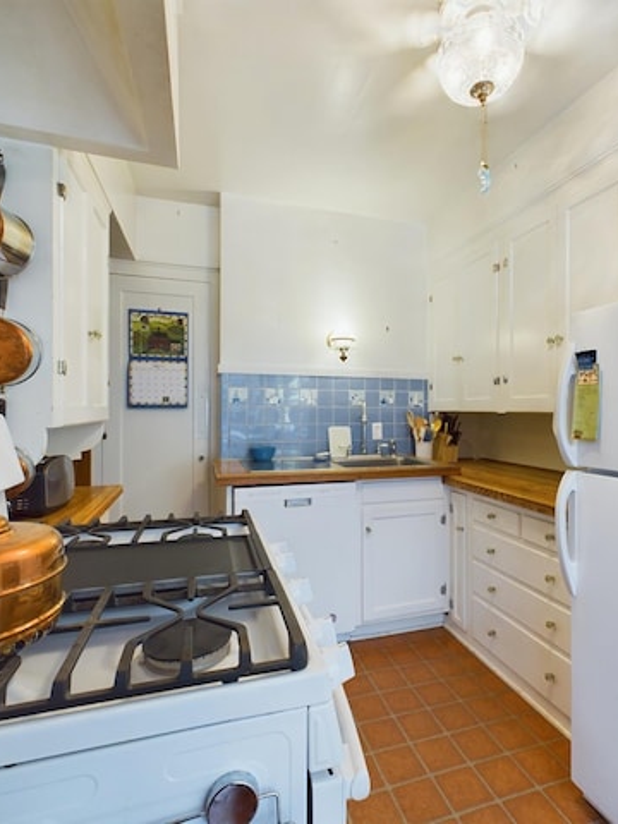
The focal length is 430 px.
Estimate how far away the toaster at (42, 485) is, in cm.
139.2
